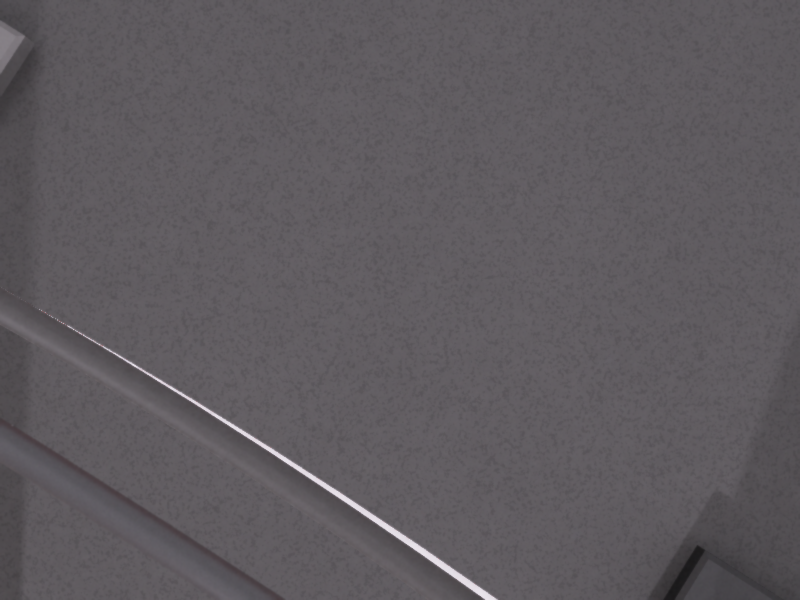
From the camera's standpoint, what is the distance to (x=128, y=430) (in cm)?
41.5

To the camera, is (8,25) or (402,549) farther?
(8,25)

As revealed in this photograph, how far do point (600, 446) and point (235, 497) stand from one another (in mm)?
138

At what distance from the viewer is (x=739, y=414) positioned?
41.5cm

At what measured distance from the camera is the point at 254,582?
0.16 metres

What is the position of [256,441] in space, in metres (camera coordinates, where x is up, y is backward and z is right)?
(-0.035, -0.270, -0.035)

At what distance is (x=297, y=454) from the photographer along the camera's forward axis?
415 mm

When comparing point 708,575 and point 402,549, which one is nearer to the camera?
point 402,549

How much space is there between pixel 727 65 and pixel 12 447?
1.106 ft

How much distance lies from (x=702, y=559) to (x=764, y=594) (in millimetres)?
25

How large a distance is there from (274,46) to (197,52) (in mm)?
29

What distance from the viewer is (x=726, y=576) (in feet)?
1.30

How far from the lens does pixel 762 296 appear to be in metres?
0.42

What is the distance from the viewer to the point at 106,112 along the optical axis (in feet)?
1.38

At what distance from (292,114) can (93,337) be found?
11.3 cm

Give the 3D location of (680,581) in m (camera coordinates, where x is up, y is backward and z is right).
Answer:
(-0.103, -0.405, 0.103)

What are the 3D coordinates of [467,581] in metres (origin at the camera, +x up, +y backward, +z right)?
(-0.067, -0.262, 0.016)

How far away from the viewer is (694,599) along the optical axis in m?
0.40

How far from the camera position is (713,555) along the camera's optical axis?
40.1 cm

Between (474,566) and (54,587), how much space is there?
0.515 ft
